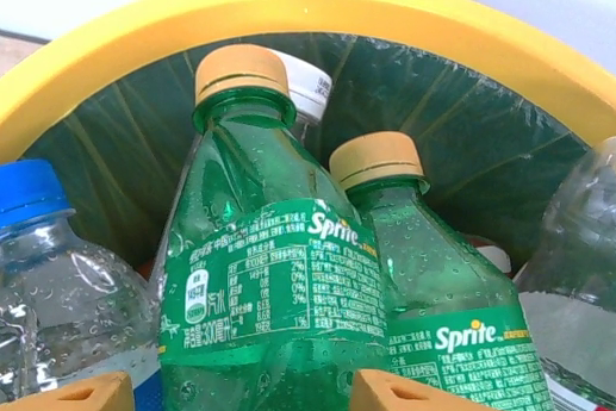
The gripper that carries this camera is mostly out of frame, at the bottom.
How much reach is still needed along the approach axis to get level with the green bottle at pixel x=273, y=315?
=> 1.1cm
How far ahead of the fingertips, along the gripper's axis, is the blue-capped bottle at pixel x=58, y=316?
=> 3.2cm
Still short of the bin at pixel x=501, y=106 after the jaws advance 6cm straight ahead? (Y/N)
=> Y
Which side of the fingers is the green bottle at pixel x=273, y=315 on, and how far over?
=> Right 0.6cm
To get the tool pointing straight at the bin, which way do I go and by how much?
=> Right 10.4cm, up 2.9cm
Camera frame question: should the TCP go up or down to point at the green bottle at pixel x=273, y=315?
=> Up
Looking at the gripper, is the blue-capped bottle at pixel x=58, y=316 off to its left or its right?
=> Left
